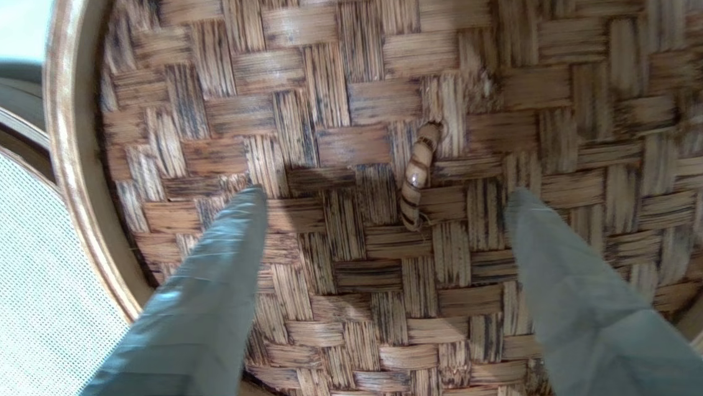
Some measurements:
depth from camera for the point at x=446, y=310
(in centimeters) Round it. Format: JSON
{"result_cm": 16}
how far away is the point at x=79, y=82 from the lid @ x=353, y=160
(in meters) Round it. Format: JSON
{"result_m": 0.10}
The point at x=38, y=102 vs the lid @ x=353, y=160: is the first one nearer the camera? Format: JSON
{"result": false}
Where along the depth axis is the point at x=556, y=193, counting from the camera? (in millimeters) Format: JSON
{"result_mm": 144}
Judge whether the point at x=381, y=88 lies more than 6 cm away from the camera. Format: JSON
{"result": true}
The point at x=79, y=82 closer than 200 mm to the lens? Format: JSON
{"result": true}
